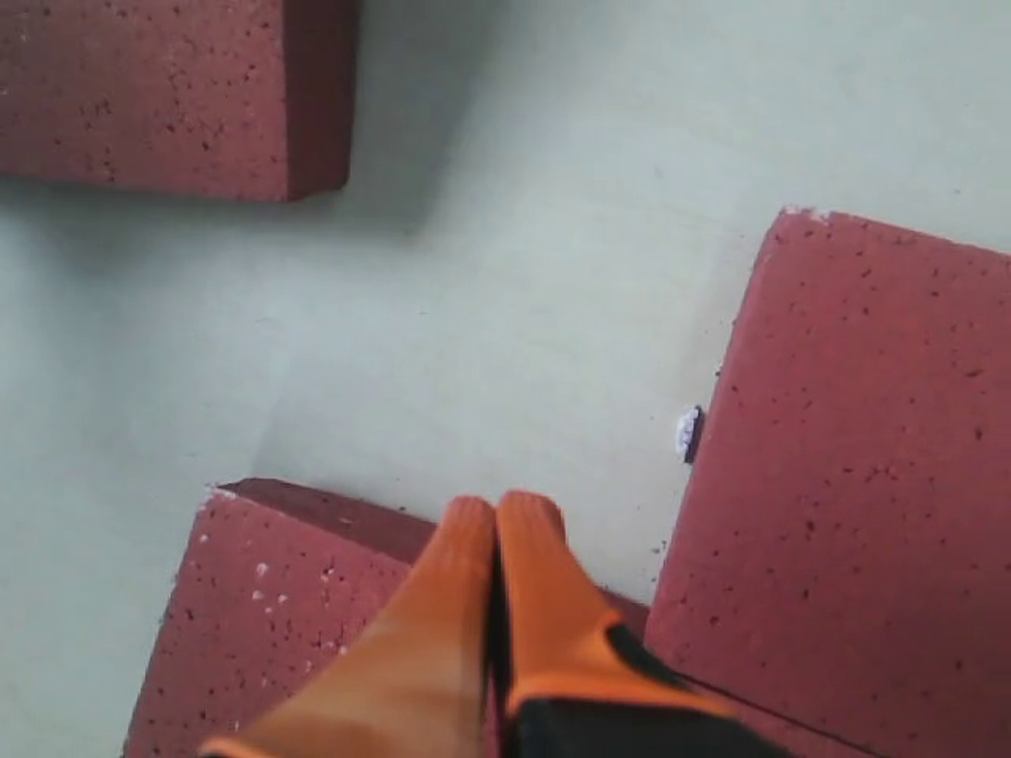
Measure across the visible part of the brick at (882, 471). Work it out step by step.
Actual size ≈ 11.8 cm
Edge pixels: (817, 728), (942, 240)
Apparent size = √((942 - 817)² + (728 - 240)²) = 504 px
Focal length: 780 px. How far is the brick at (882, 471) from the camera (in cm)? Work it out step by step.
Distance = focal length × actual size / apparent size = 780 × 11.8 / 504 = 18.3 cm
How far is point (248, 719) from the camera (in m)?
0.213
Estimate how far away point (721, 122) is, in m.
0.245
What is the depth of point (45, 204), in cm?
29.5
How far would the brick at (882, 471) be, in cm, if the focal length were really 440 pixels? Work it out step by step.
Distance = focal length × actual size / apparent size = 440 × 11.8 / 504 = 10.3 cm
